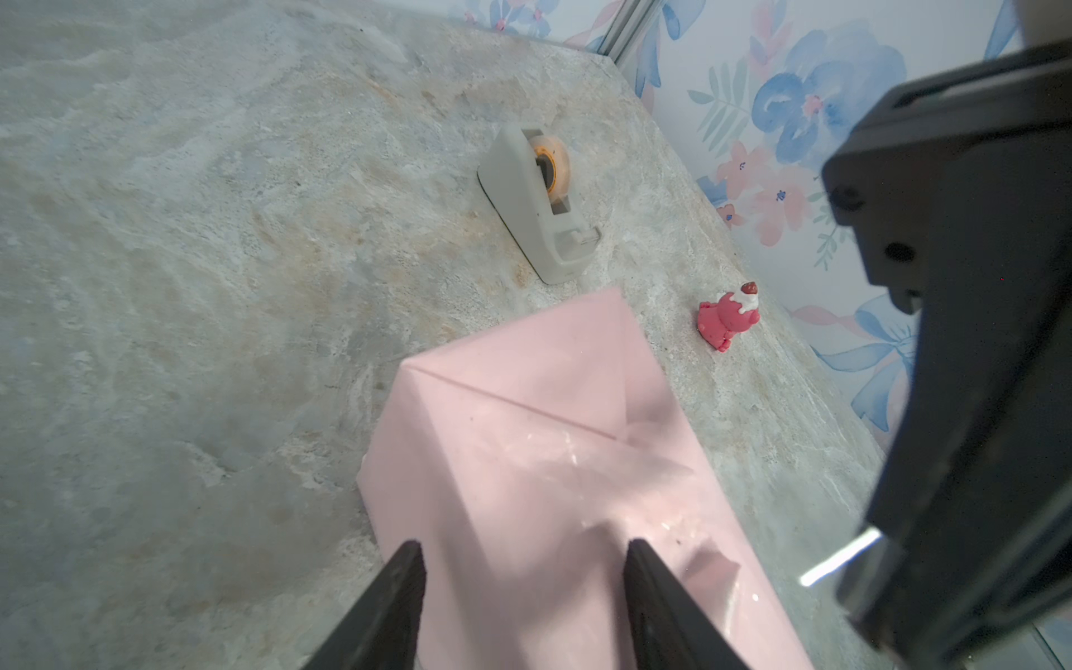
Question: Distance of the red figurine at [728, 320] from the lens in millimetres? Roughly is fine. Just the number.
Answer: 360

Question: To grasp the grey tape dispenser at [540, 202], what opening width is needed in millimetres? Roughly is fine. Just the number.
Answer: 59

Question: Using depth, how far is the grey tape dispenser at [540, 202] from the red figurine at [728, 320] in millimetres? Roughly is fine. Just the number.
Answer: 212

